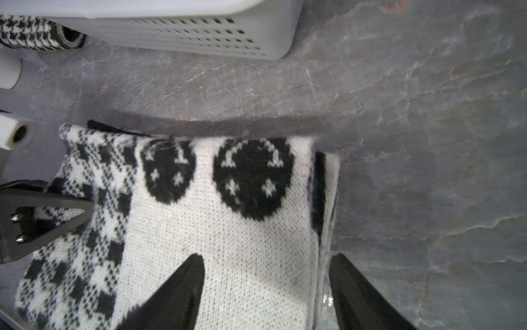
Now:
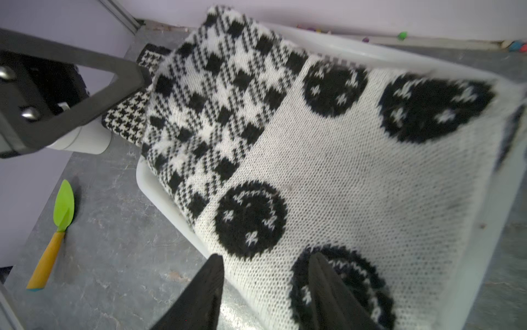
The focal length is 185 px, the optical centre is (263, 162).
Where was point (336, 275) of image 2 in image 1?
on the gripper
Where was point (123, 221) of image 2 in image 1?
[47, 133]
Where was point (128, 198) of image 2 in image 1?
[47, 108]
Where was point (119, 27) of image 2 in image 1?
out of view
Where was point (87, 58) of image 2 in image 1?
moved
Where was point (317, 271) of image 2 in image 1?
on the gripper
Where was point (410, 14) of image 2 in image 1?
out of view
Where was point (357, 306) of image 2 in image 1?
on the gripper
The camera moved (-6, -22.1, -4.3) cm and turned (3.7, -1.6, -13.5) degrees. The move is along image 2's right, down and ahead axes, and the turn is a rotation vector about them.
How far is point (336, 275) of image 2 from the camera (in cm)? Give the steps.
Match in image 1: it moves with the camera, so can't triangulate
Estimated depth ≈ 7.6 cm
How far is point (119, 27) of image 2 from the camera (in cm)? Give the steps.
Match in image 1: out of view, so can't triangulate
Estimated depth ≈ 51.5 cm
